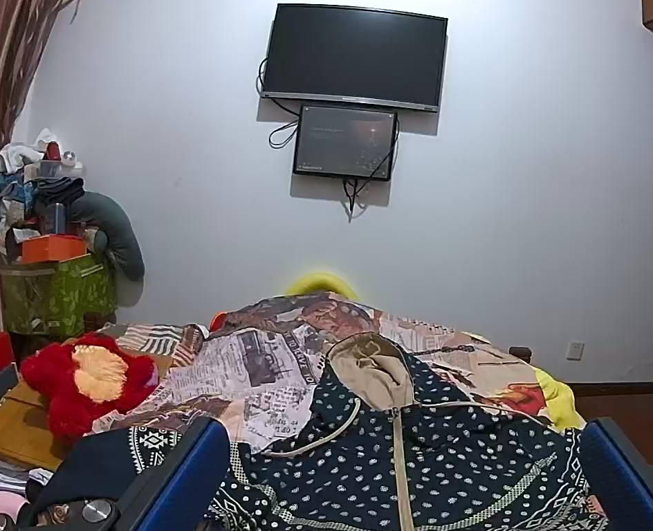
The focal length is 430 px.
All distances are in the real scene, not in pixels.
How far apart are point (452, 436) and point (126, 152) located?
1845mm

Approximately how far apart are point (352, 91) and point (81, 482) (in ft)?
5.294

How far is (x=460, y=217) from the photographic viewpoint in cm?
176.4

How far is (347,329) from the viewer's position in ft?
3.351

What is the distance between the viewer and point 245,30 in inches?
66.36

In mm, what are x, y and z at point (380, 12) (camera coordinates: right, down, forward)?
(183, -1089, 1583)

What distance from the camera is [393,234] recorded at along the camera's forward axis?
1798 mm

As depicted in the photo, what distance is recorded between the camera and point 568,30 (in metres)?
1.576

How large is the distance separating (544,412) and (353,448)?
37.1 cm

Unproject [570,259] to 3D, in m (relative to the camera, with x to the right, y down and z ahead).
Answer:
(1.132, -0.046, 1.758)

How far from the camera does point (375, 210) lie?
1788 mm

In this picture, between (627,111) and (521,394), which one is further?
(627,111)

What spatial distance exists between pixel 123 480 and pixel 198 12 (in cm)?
193.4

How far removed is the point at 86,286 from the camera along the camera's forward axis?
1609 mm

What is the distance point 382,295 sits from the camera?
184.8 cm

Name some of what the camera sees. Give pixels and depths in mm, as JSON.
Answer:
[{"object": "newspaper-print cover", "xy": [265, 365], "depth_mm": 870}, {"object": "navy hooded zip jacket", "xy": [444, 511], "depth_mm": 436}, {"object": "red plush toy", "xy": [84, 379], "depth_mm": 679}]

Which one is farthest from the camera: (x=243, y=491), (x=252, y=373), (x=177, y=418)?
(x=252, y=373)

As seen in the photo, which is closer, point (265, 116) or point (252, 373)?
point (252, 373)
